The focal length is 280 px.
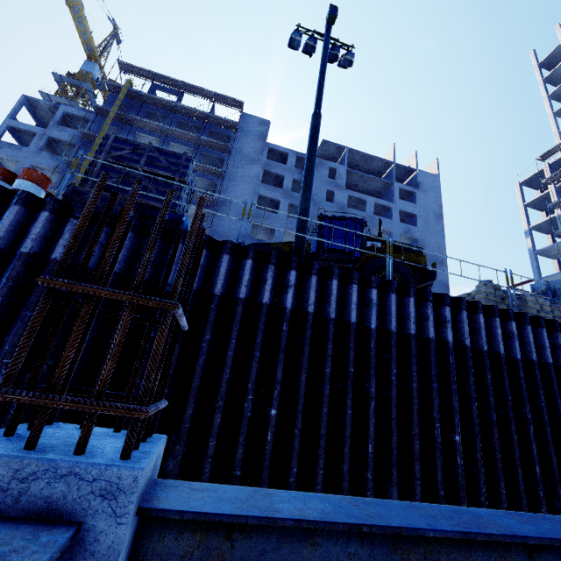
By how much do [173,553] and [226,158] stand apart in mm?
39277

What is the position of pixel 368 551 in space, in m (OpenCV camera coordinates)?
(0.38, 1.18, 1.22)

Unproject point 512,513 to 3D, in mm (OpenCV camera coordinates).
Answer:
(1302, 1307, 1575)

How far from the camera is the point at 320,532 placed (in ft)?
3.95

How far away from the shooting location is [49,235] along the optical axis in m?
5.38

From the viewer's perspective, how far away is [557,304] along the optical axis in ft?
31.8

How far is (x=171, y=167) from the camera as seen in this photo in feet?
24.2

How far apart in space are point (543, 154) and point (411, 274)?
151 feet

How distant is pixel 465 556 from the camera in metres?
1.31

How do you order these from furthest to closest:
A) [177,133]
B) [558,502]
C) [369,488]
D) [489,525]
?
[177,133], [558,502], [369,488], [489,525]

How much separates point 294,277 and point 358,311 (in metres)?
1.68

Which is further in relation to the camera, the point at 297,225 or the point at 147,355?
the point at 297,225

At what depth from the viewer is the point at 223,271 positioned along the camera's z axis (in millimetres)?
5855

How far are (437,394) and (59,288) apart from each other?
7.10m

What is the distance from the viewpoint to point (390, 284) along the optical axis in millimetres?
6777

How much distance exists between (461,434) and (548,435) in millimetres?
2246

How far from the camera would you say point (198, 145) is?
3531 centimetres

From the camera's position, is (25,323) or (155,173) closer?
(25,323)

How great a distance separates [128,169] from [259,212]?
2865cm

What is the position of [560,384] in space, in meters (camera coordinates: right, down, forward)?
(7.12, 2.64, 7.13)

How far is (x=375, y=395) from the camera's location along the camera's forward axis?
19.0ft

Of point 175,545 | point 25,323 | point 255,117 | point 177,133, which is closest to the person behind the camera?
point 175,545

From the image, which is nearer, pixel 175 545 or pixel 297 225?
pixel 175 545
